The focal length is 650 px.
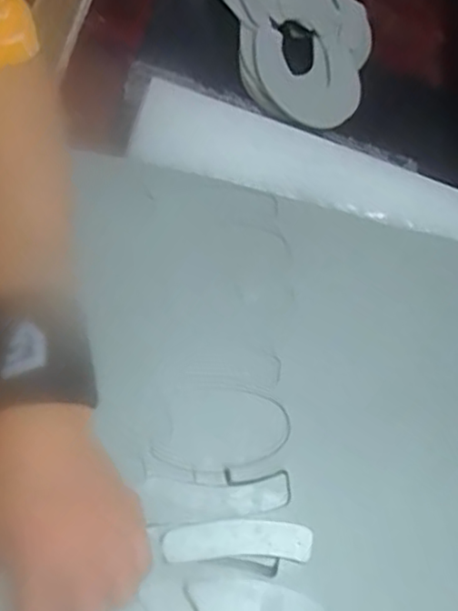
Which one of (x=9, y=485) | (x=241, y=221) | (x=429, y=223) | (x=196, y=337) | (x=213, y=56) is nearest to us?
(x=9, y=485)

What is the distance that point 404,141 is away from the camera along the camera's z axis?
74.1 cm

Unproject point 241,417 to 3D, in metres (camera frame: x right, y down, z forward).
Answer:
(0.007, 0.068, 0.388)

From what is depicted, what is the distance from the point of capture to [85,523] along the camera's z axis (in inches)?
10.37

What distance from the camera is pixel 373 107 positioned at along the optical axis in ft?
2.44

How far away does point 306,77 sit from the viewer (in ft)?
2.03

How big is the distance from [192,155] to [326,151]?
0.11 m

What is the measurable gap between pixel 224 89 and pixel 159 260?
200 mm

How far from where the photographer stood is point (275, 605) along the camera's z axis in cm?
33.1

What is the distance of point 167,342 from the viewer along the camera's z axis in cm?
39.9

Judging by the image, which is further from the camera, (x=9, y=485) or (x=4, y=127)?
(x=4, y=127)

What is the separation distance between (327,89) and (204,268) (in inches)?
10.04

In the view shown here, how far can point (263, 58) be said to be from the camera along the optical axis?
0.60m

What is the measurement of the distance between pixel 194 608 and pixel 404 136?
0.56 meters

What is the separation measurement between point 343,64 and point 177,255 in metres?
0.29

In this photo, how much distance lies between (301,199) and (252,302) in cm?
10.0

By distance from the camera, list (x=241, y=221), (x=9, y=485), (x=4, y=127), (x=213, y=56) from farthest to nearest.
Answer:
(x=213, y=56), (x=241, y=221), (x=4, y=127), (x=9, y=485)

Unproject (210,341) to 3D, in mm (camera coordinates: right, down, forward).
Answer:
(-13, 24, 412)

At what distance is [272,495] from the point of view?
0.37 meters

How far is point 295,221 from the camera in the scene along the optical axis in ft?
1.60

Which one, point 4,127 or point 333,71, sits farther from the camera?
point 333,71

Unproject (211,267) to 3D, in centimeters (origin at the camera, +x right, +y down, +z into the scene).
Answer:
(-1.3, -2.2, 43.8)

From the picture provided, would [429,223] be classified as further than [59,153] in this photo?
Yes
